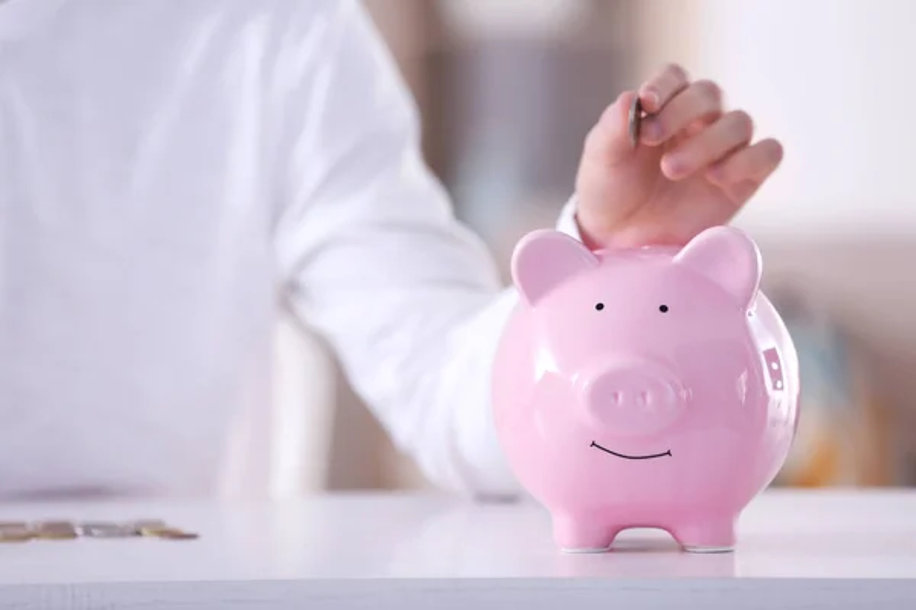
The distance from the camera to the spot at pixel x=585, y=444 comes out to 36 inches.
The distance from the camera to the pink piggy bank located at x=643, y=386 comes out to 35 inches.
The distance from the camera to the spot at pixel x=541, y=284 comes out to 37 inches.
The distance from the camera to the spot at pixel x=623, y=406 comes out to 35 inches.
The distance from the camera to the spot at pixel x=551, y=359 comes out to 36 inches.
